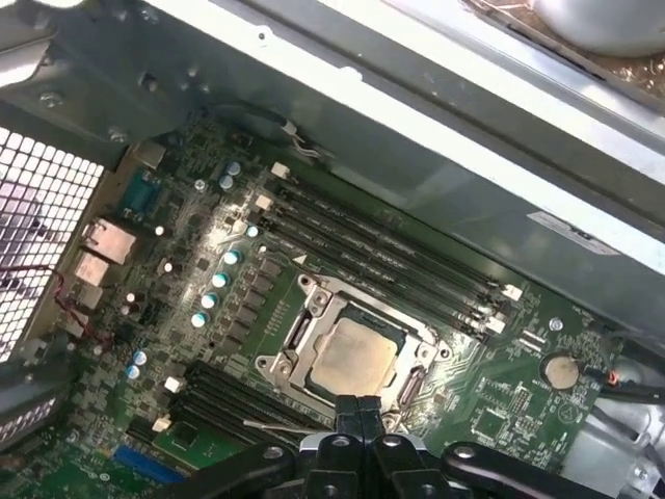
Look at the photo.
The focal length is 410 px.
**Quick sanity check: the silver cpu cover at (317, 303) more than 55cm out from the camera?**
No

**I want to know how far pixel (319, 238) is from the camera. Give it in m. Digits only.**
0.246

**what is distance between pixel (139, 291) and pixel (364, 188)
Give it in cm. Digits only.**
14.7

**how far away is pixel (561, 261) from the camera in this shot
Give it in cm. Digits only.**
17.8

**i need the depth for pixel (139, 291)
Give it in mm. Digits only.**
245

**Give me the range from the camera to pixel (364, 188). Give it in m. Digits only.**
0.243

